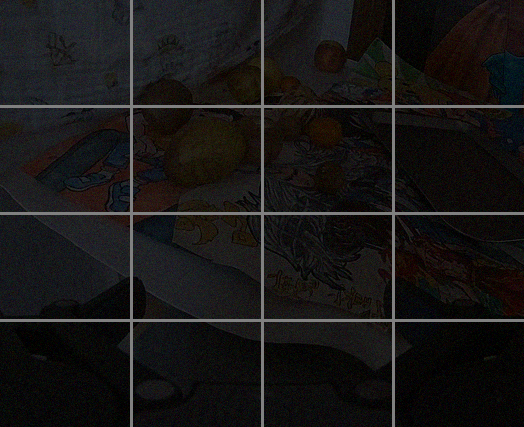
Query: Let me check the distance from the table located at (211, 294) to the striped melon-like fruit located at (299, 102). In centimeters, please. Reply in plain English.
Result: Around 26.3 centimeters, point to point.
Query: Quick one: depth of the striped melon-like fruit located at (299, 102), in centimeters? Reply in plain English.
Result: Looks like 40.1 centimeters.
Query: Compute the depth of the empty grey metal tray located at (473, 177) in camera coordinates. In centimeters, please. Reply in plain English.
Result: Approximately 38.3 centimeters.
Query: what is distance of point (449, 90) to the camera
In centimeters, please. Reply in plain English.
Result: 72.5 centimeters or so.
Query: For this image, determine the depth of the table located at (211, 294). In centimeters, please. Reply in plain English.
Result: Around 21.1 centimeters.
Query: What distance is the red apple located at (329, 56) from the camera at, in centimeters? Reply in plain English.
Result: Roughly 69.9 centimeters.
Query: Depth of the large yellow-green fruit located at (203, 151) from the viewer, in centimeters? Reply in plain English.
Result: It's roughly 28.0 centimeters from the lens.
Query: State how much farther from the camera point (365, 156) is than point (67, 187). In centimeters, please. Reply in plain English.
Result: 12.6 centimeters behind.
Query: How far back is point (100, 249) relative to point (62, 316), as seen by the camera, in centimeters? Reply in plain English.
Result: Estimated 14.8 centimeters.
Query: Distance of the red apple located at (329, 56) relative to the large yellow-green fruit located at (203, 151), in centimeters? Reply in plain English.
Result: It's about 53.0 centimeters.
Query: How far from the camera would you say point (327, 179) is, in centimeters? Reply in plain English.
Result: 30.7 centimeters, roughly.
